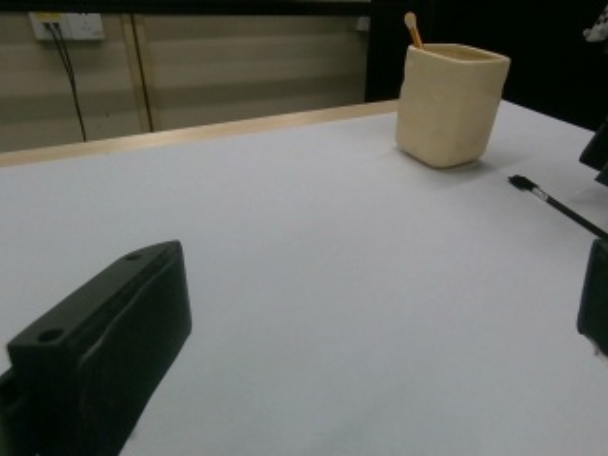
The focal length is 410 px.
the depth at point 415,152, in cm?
43.0

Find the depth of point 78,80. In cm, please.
132.3

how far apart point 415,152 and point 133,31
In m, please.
1.247

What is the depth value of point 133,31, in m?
1.348

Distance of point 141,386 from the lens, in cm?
7.1

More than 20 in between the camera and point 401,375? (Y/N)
N

